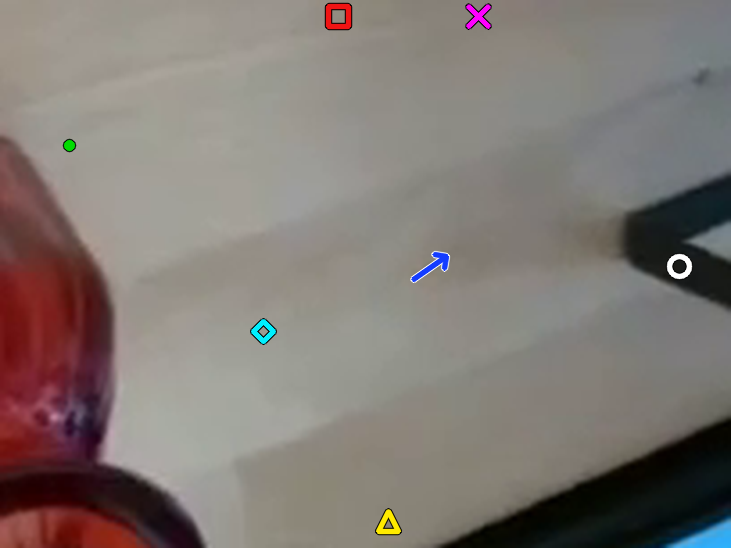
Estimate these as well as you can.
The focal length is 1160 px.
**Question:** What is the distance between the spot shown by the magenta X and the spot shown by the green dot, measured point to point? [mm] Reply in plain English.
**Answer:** Somewhere around 84 mm.

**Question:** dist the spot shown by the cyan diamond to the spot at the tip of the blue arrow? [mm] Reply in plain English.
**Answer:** About 43 mm, straight-line.

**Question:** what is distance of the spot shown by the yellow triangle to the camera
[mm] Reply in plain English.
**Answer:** It's 273 mm away.

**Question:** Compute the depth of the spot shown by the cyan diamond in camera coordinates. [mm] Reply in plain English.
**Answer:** It's 233 mm away.

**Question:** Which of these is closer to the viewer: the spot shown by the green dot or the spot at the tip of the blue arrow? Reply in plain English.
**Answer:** The spot shown by the green dot is closest.

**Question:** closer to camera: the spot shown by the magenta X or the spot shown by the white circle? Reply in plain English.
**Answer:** Pretty sure it's the spot shown by the magenta X.

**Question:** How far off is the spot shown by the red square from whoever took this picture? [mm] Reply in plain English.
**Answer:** 219 mm.

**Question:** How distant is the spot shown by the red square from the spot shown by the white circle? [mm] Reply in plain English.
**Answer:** 106 mm or so.

